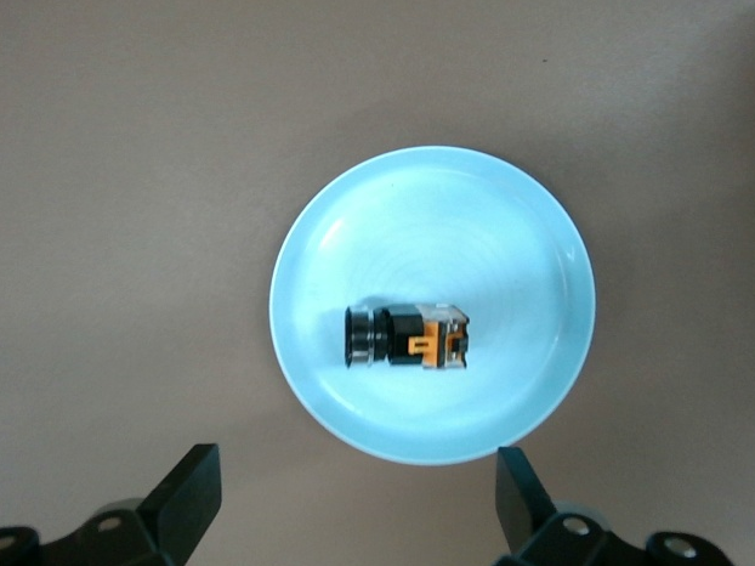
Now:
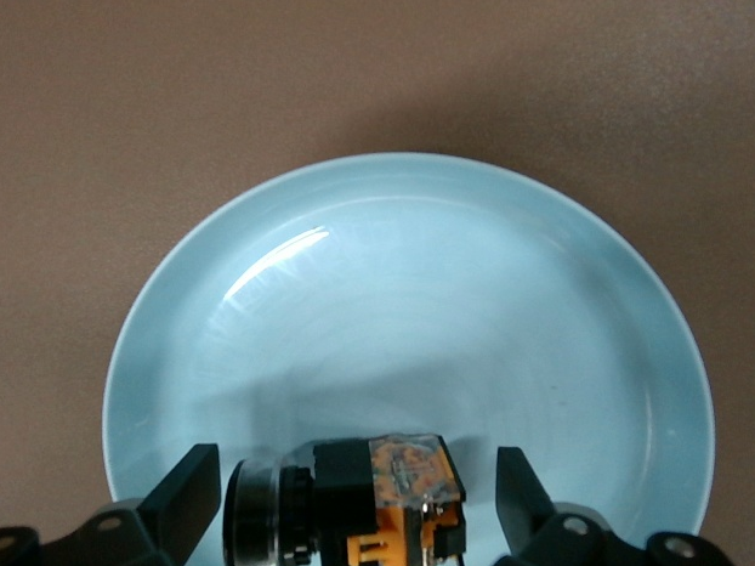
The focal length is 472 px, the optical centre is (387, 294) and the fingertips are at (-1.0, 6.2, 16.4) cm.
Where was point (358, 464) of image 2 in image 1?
[411, 308]
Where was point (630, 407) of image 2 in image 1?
[556, 289]
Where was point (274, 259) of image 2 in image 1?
[367, 201]
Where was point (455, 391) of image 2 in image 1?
[462, 279]
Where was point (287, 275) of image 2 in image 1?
[374, 209]
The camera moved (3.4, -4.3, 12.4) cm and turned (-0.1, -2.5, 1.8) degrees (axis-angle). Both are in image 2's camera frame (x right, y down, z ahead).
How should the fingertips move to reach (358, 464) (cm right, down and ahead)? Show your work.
In image 1: (411, 308)
Lens distortion: small
With the camera's turn undone = (411, 308) rotated by (0.1, 2.5, -1.8) degrees = (432, 306)
Parallax in y = 306 - 464 = -158 px
Pixels from centre = 306 - 294 = 12 px
Depth = (focal length × move down - pixels from centre × move ahead) / parallax = (472 × (-4.3) - 12 × 12.4) / (-158) = (-2029.6 - 148.8) / (-158) = -2178.4 / (-158) = 13.8 cm
Right of the camera = (x - centre x) × depth / focal length = (358 - 387) × 13.8 / 472 = -0.8 cm
Down from the camera = (y - centre y) × depth / focal length = (464 - 294) × 13.8 / 472 = 5.0 cm
Offset = (right, down, depth) - fingertips = (-0.8, 5.0, 13.8) - (-1.0, 6.2, 16.4) = (0.2, -1.2, -2.6) cm
Between the fingers? maybe
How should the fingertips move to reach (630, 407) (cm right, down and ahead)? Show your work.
In image 1: (556, 289)
Lens distortion: small
With the camera's turn undone = (556, 289) rotated by (0.1, 2.5, -1.8) degrees = (579, 282)
Parallax in y = 282 - 407 = -125 px
Pixels from centre = 282 - 294 = -12 px
Depth = (focal length × move down - pixels from centre × move ahead) / parallax = (472 × (-4.3) - (-12) × 12.4) / (-125) = (-2029.6 - (-148.8)) / (-125) = -1880.8 / (-125) = 15.0 cm
Right of the camera = (x - centre x) × depth / focal length = (630 - 387) × 15.0 / 472 = 7.7 cm
Down from the camera = (y - centre y) × depth / focal length = (407 - 294) × 15.0 / 472 = 3.6 cm
Offset = (right, down, depth) - fingertips = (7.7, 3.6, 15.0) - (-1.0, 6.2, 16.4) = (8.7, -2.6, -1.4) cm
Between the fingers? no
